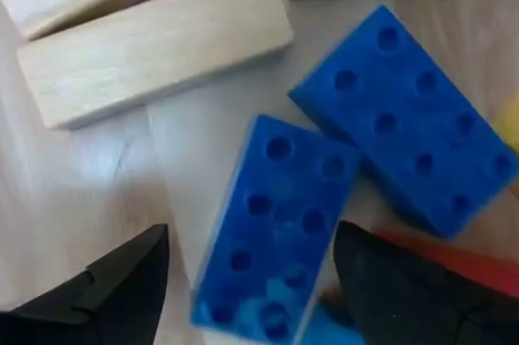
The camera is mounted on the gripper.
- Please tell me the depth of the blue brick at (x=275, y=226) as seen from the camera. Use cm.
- 10.0 centimetres
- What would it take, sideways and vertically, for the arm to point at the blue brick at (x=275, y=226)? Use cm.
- 0.6 centimetres right and 0.9 centimetres up
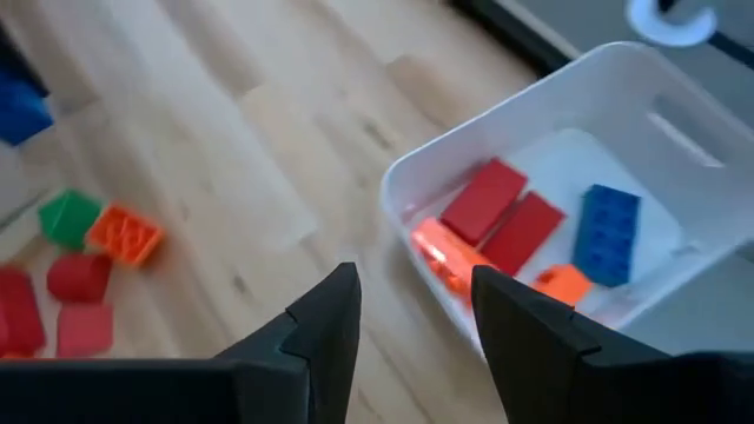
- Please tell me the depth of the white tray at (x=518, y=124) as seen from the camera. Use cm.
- 26.0 centimetres
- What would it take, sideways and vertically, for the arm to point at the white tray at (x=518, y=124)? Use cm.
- 8.0 centimetres right and 2.2 centimetres up
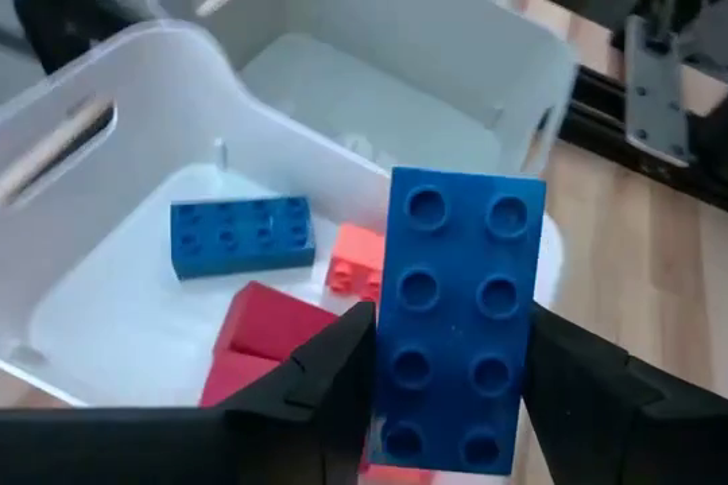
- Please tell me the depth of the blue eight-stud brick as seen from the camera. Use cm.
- 9.1 centimetres
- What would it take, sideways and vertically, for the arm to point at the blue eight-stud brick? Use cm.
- 0.2 centimetres right and 1.2 centimetres up
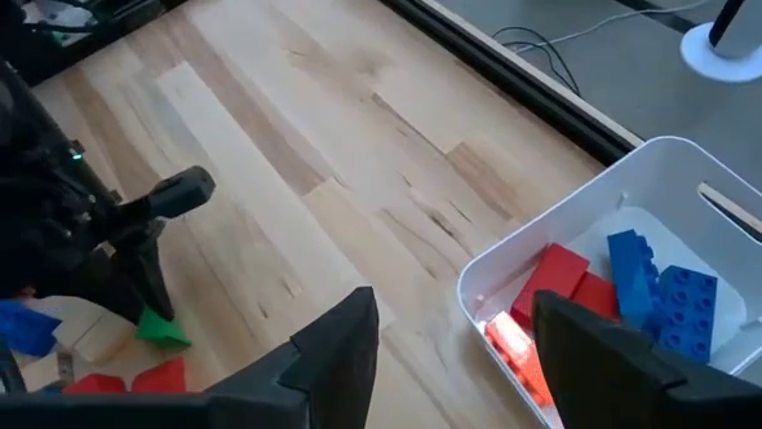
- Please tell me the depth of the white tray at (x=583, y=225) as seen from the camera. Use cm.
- 33.2 centimetres
